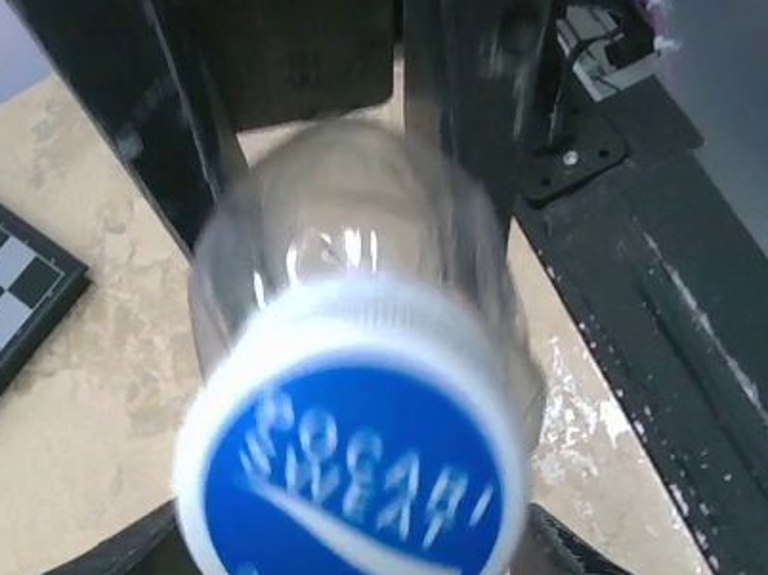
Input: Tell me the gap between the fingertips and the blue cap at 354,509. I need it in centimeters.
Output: roughly 9.2 centimeters
